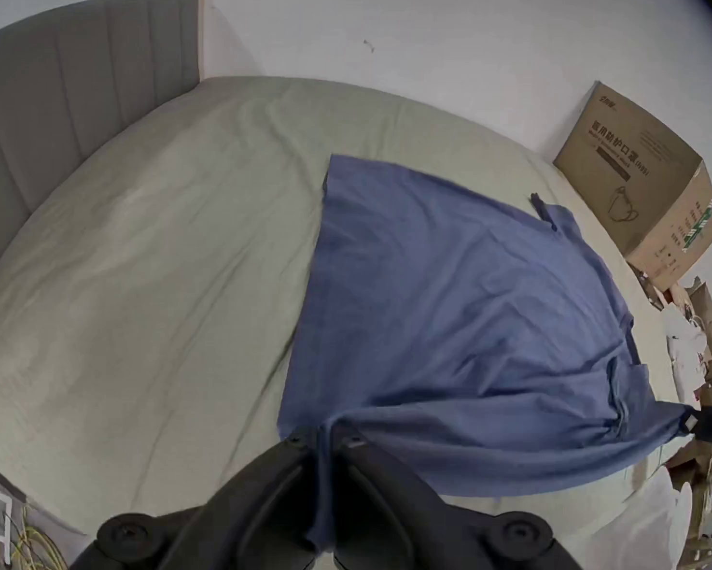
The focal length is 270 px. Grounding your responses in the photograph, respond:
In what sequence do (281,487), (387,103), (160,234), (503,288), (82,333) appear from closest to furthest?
(281,487)
(82,333)
(160,234)
(503,288)
(387,103)

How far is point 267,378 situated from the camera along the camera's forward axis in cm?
19.5

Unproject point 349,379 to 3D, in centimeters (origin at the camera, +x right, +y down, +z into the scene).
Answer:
(-0.4, 7.4, 20.5)

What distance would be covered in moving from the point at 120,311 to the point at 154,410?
0.105 meters

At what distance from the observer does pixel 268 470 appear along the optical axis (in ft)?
0.218

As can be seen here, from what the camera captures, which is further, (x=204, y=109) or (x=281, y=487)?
(x=204, y=109)

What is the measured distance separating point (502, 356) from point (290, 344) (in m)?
0.208

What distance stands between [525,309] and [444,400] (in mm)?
188

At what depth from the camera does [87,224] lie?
23.8 cm

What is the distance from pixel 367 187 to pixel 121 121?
0.595m

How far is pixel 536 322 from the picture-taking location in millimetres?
304

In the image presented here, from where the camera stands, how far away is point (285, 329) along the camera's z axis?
22.3cm

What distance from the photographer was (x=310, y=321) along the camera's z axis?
0.758ft

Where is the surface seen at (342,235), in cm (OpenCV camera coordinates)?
(-1.4, -5.4, 30.2)

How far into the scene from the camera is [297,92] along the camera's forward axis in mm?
643

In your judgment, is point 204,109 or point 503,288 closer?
point 503,288

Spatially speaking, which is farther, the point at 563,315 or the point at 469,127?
the point at 469,127

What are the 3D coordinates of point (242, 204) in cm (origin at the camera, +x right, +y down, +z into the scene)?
(-13.4, -10.0, 30.3)

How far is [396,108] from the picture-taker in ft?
2.335

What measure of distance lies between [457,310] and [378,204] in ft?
0.563

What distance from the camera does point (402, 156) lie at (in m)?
0.478

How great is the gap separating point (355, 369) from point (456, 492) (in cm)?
13.5

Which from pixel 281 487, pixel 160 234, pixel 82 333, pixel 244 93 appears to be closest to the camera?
pixel 281 487
